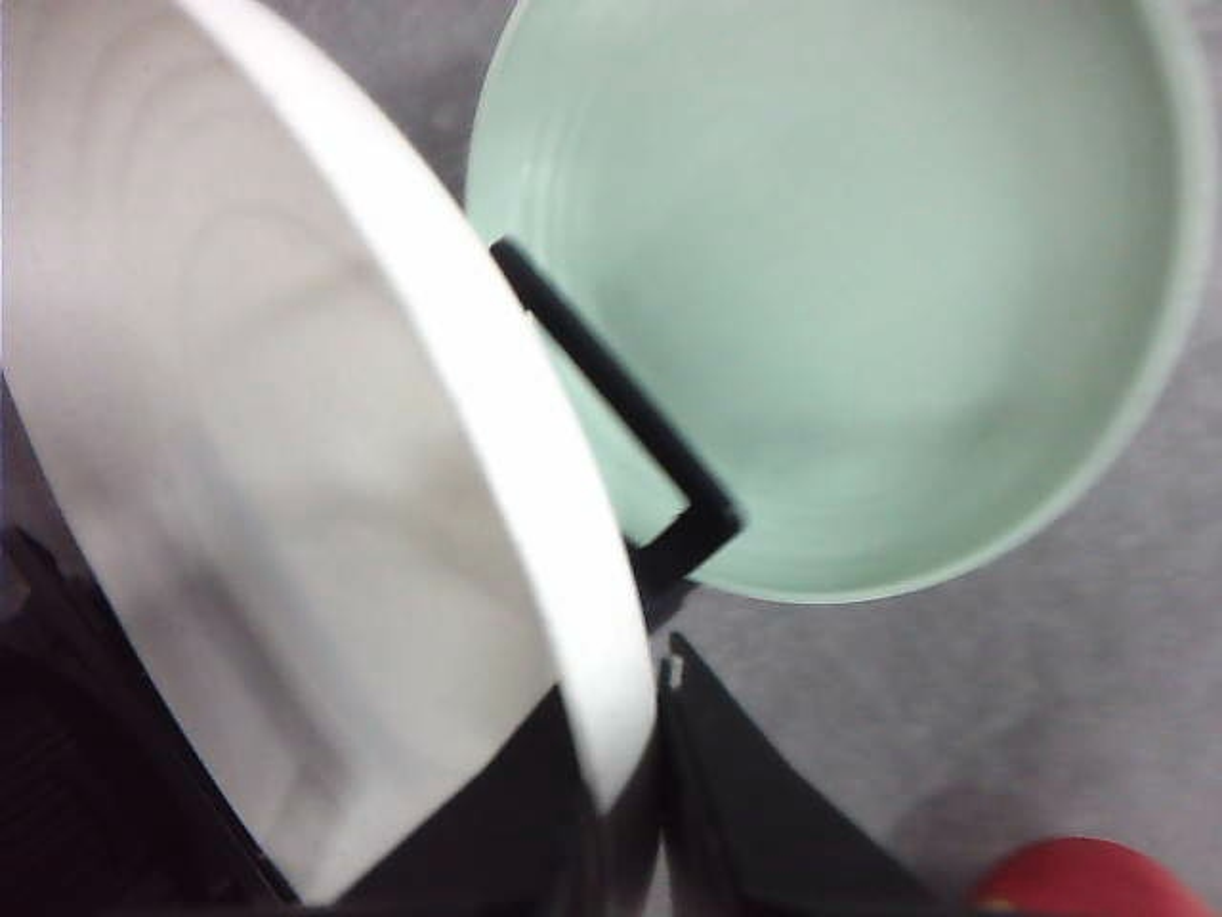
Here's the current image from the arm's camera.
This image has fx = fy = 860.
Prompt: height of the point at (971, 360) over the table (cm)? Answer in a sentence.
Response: Its height is 10.4 cm.

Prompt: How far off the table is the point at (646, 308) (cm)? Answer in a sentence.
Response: Its height is 5.1 cm.

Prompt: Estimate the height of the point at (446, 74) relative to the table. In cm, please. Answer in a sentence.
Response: Its height is 0.0 cm.

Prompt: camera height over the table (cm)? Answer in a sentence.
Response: It's 28.7 cm up.

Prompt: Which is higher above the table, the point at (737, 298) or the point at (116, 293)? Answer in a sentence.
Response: The point at (116, 293) is higher.

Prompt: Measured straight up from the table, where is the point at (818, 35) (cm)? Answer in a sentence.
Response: Its height is 12.5 cm.

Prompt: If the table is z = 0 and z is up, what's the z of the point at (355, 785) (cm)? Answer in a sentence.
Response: Its height is 7.3 cm.

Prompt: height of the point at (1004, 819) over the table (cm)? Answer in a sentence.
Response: It's 0.0 cm up.

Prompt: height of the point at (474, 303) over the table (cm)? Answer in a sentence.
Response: It's 21.0 cm up.

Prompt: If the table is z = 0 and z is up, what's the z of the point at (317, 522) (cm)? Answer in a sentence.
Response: It's 11.2 cm up.

